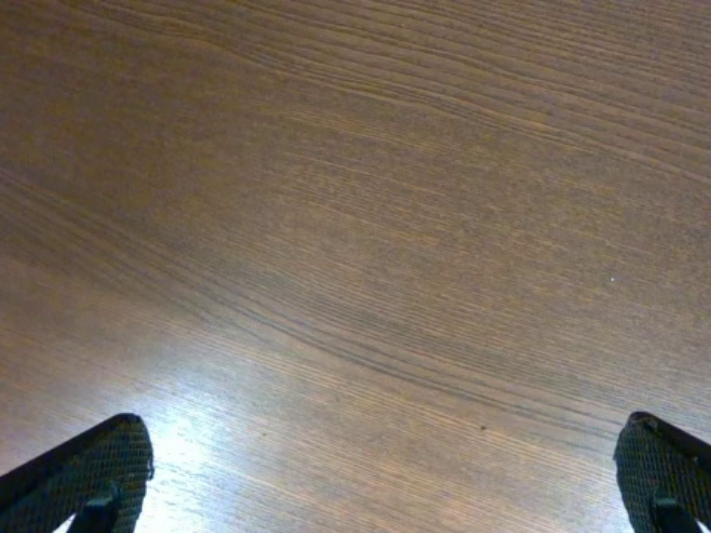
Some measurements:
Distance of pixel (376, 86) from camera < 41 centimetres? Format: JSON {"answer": true}
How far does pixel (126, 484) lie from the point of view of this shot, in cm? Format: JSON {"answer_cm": 9.0}
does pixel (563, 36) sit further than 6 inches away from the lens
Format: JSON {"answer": true}
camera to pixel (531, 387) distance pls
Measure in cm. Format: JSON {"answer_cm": 28.8}
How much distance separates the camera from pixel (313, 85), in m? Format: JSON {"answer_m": 0.300}
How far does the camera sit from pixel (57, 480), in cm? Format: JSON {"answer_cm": 7.3}
